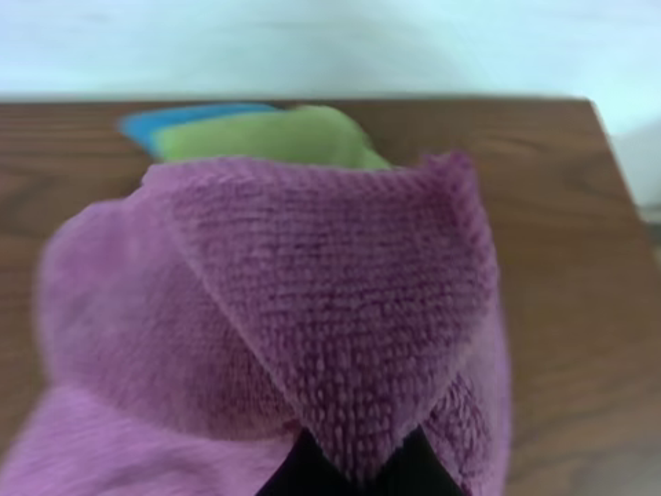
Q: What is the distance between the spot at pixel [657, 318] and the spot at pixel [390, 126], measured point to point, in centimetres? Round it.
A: Best guess: 30 centimetres.
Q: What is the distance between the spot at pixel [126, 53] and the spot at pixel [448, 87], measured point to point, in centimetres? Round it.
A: Best guess: 28 centimetres.
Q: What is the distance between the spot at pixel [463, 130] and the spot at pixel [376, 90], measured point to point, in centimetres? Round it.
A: Best guess: 9 centimetres.
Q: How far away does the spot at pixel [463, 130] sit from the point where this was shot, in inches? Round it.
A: The depth is 17 inches.
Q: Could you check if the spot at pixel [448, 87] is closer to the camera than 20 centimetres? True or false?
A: False.
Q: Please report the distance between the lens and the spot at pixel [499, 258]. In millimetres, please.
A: It's about 381 millimetres away.
